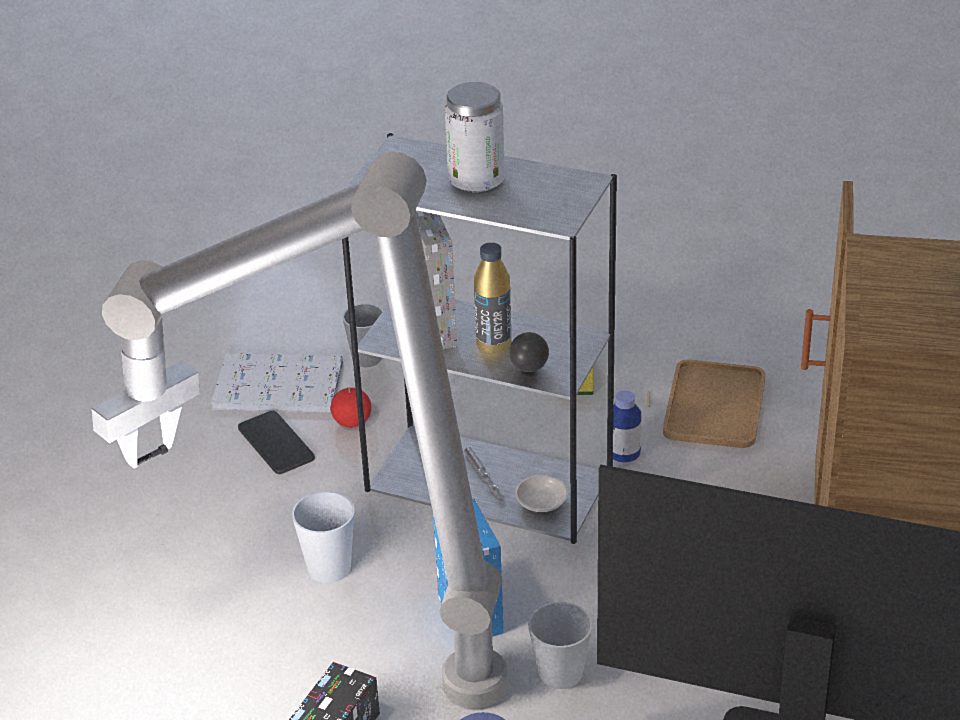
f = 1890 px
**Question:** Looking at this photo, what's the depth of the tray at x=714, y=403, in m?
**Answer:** 3.03 m.

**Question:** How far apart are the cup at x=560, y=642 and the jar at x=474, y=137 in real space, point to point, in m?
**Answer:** 0.70 m.

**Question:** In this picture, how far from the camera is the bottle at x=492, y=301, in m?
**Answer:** 2.66 m.

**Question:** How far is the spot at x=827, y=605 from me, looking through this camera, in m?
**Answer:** 2.24 m.

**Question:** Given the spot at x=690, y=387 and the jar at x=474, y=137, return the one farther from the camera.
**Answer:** The spot at x=690, y=387.

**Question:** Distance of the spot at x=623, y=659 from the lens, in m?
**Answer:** 2.40 m.

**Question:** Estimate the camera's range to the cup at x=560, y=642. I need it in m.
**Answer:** 2.59 m.

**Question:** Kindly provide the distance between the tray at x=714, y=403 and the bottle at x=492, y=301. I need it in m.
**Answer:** 0.54 m.

